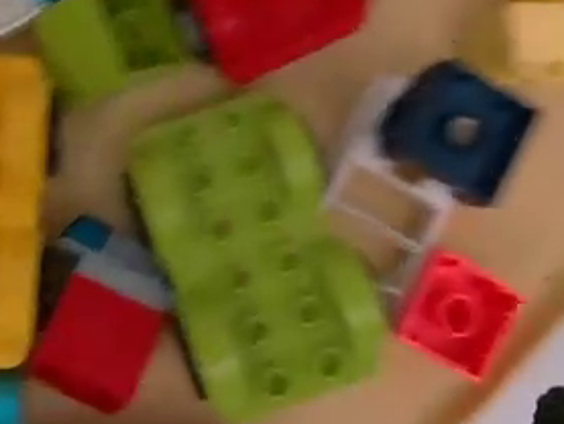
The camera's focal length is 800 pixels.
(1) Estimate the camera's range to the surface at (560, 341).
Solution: 303 millimetres or so.
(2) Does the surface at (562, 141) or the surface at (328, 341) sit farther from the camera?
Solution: Farther: the surface at (562, 141)
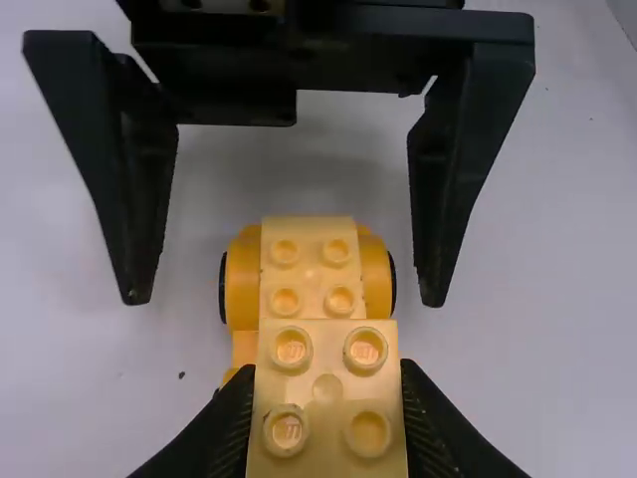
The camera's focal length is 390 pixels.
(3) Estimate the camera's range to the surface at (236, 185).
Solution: 180 millimetres or so.
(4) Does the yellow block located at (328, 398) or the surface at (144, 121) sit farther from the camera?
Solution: Farther: the surface at (144, 121)
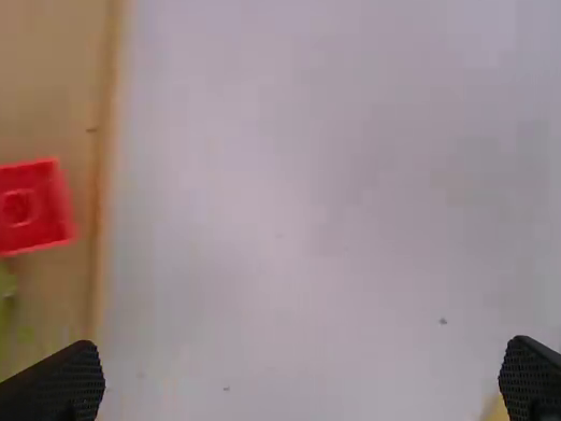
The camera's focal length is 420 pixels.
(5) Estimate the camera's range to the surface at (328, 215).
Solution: 219 millimetres or so.
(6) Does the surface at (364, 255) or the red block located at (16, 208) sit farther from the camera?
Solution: Farther: the surface at (364, 255)
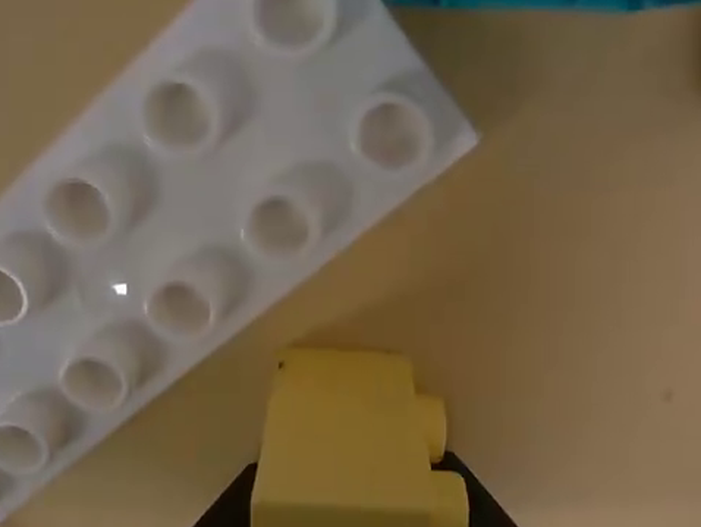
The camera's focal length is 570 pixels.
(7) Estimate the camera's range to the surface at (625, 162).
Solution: 78 millimetres or so.
